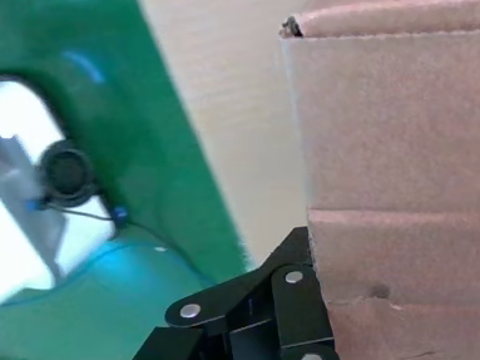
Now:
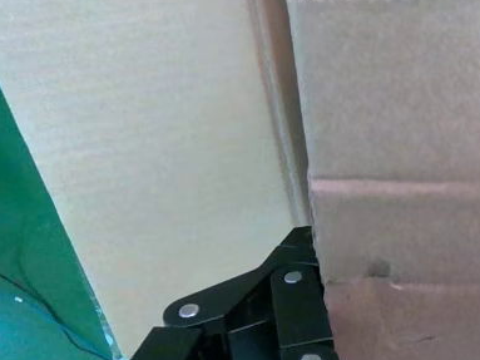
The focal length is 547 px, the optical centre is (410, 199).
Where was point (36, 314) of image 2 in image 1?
[175, 262]
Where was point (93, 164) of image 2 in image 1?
[235, 108]
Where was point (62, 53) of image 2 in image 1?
[207, 4]
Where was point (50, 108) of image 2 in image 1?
[199, 56]
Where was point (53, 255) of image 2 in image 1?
[186, 209]
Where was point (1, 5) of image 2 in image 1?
out of view
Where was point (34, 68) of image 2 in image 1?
[185, 19]
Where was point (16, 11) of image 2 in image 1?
out of view
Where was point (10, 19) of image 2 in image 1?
out of view
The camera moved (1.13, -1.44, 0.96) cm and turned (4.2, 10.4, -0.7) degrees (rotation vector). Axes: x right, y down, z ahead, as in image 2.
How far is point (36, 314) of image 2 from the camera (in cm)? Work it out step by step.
Match in image 1: (175, 262)
Lens distortion: small
Corrected for the turn = (175, 262) rotated by (-4.2, -10.4, 0.7) degrees = (41, 308)
Shift in y = 308 − 314 = -6 px, too small to triangulate
Estimated depth ≈ 151.1 cm
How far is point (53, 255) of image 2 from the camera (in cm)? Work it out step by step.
Match in image 1: (186, 209)
Lens distortion: small
Corrected for the turn = (186, 209) rotated by (-4.2, -10.4, 0.7) degrees = (58, 249)
Shift in y = 249 − 255 = -6 px, too small to triangulate
Estimated depth ≈ 138.3 cm
